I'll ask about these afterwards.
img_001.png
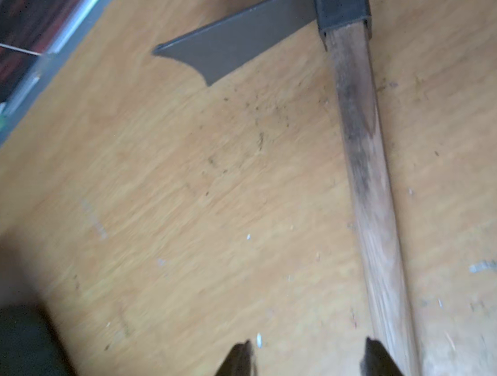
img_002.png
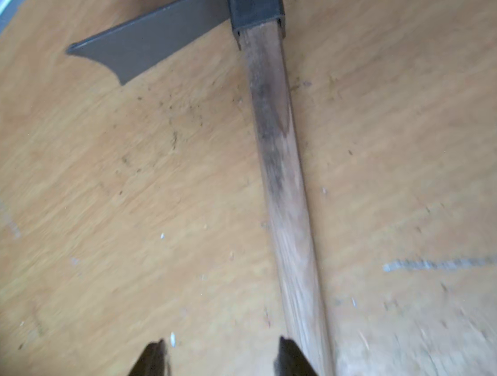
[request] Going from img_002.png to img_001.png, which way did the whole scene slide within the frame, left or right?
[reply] Right
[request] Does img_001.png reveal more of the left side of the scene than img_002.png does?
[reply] Yes
